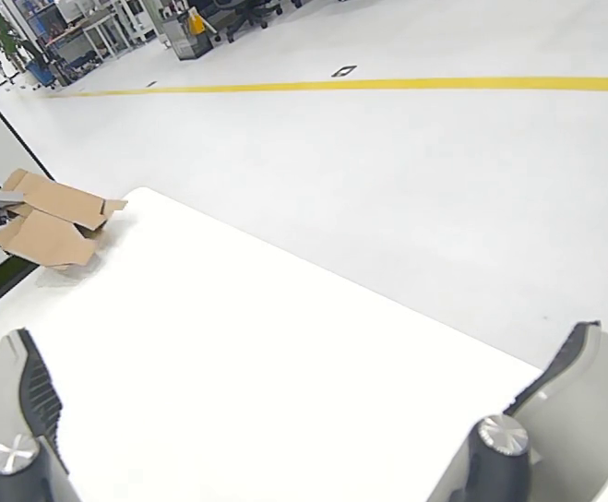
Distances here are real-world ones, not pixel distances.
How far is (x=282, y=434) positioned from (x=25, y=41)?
6.376 m

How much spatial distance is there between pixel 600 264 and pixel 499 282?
9.18 inches

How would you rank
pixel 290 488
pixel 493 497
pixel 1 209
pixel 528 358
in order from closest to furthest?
pixel 493 497, pixel 290 488, pixel 1 209, pixel 528 358

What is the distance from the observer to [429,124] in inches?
73.42

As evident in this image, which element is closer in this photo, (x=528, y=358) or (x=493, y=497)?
(x=493, y=497)

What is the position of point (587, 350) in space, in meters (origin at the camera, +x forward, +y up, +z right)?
(0.082, -0.018, 0.053)

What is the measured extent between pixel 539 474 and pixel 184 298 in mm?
476

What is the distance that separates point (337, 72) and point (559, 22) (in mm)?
1127

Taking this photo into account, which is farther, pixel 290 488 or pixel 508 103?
pixel 508 103

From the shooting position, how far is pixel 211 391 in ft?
1.285

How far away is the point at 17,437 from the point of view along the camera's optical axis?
77 millimetres

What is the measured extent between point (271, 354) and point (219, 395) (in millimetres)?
60

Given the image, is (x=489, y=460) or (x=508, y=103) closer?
(x=489, y=460)

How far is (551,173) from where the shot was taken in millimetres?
1385

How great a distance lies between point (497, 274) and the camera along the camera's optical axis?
1.172 m

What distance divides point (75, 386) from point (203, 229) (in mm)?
261

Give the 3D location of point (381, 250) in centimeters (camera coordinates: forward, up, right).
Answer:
(141.2, 0.9, 23.6)

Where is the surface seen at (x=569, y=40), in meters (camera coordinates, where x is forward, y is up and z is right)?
(1.963, 0.912, 1.136)

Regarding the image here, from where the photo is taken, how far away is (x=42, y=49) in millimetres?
5099

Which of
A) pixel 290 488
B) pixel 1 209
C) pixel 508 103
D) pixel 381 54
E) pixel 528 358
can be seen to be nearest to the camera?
pixel 290 488

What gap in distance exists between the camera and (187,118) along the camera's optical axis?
3.048m

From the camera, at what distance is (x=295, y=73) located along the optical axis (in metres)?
2.860

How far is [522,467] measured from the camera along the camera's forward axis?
0.231 feet
